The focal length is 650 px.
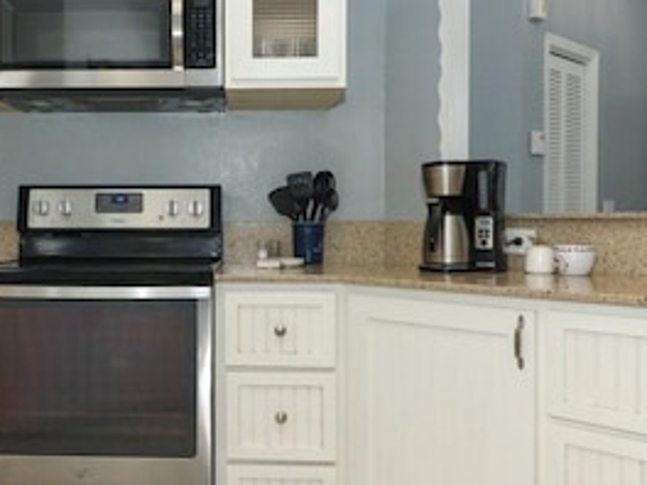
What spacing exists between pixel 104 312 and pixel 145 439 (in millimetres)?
406

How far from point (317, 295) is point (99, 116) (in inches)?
47.6

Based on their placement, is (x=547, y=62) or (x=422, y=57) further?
(x=547, y=62)

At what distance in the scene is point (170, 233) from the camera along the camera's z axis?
2.36m

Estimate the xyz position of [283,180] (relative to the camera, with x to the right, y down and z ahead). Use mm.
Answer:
(-182, -253, 2596)

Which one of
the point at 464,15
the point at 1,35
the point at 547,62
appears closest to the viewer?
the point at 1,35

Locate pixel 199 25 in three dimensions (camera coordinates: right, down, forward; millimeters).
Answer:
(-425, -725, 2107)

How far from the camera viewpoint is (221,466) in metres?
1.98

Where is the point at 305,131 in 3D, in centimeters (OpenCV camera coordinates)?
(-9, -45, 260)

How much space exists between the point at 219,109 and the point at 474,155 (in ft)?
3.47

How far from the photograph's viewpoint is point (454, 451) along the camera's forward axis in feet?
6.02

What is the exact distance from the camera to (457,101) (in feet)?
8.13

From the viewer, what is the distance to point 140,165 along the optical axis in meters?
2.52

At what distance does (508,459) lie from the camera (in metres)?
1.75

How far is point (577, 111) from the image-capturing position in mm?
3525

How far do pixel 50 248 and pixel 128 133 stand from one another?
0.56 meters

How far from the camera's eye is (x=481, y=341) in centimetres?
177

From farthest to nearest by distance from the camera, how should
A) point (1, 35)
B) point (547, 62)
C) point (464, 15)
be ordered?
point (547, 62)
point (464, 15)
point (1, 35)

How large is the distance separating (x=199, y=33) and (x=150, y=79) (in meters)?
0.22

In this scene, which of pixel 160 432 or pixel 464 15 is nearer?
pixel 160 432

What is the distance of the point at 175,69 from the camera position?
6.90 ft

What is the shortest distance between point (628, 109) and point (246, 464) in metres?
2.72

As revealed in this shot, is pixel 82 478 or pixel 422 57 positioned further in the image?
pixel 422 57
